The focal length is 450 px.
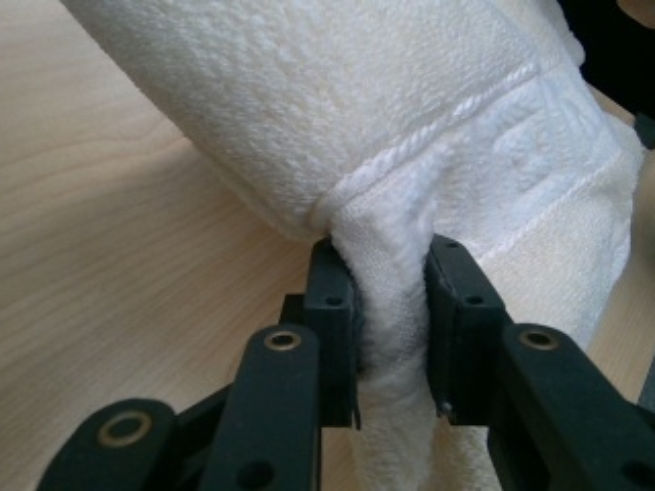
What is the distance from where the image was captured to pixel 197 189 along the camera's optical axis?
0.205 meters

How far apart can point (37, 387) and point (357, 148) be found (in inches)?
5.11

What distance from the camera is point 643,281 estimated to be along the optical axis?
0.248 meters

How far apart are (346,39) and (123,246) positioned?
0.131 m

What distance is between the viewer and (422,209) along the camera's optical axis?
0.318ft

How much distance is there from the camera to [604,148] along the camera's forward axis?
14.8 centimetres

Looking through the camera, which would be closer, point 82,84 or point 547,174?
point 547,174

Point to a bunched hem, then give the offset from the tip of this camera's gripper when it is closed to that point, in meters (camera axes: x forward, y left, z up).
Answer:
(391, 307), offset (-0.025, 0.000, -0.005)

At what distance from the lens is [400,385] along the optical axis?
0.089m

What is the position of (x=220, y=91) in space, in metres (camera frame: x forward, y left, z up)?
(0.085, 0.020, 0.029)

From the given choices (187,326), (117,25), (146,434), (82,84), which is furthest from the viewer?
(82,84)

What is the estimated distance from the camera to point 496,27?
0.112m

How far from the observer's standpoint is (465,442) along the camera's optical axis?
9.1 centimetres

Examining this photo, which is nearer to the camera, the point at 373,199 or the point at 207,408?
the point at 207,408

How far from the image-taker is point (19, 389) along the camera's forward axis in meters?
0.142

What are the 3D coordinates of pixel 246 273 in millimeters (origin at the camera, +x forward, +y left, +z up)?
(187, 34, -12)

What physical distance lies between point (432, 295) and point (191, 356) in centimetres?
10.6

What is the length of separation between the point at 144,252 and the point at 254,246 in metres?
0.045
